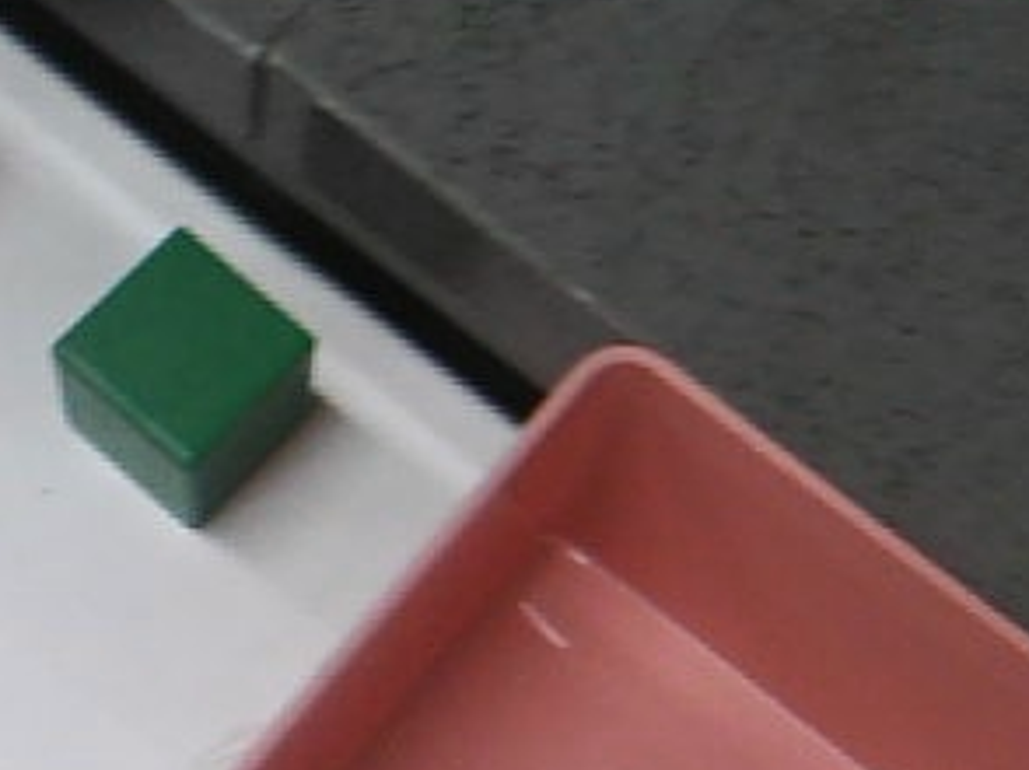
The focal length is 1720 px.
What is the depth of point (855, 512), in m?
0.378
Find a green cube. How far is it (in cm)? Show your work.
Pixel: (180, 372)
Edge pixels: (105, 299), (268, 453)
Span in pixels = √((268 − 105)² + (453 − 299)²) = 224 px
Real span ≈ 5.9 cm
Depth = focal length × real span ÷ span in pixels = 1720 × 5.9 ÷ 224 = 45.3 cm
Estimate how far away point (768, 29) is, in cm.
42.6
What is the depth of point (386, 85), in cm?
40.9
